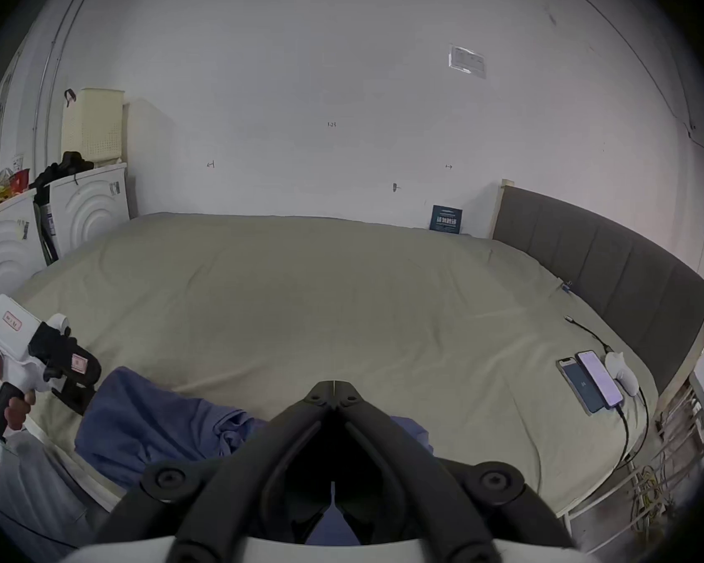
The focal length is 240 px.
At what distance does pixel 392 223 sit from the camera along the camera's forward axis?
1.201 m

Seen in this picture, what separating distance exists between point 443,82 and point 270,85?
85.4 centimetres

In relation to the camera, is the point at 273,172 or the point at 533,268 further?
the point at 273,172

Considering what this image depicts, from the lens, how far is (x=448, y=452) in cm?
22.1

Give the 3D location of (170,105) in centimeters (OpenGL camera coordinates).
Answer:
(-100.4, 100.0, -81.1)

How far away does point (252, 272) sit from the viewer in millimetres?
523

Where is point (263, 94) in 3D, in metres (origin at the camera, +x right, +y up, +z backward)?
(-0.417, 0.922, -0.865)

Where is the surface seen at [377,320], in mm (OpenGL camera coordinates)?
(47, -72, -426)

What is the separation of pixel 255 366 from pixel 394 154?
1103 millimetres

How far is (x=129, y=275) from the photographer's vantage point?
436 mm

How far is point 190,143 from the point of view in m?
0.941

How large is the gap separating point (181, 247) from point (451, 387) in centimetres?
80.5

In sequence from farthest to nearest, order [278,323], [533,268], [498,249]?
[498,249] → [533,268] → [278,323]

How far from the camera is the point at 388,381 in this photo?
310mm

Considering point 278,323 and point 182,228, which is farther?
point 182,228

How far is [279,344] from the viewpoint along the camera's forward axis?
13.56 inches

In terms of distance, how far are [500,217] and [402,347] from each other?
1.084 meters

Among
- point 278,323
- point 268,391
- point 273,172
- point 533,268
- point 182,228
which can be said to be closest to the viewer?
point 268,391

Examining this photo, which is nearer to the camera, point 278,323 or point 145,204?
point 278,323

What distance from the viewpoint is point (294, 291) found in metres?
0.476

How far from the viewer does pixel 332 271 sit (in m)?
0.575

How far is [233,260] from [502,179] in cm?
134.9

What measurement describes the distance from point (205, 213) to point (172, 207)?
0.830ft
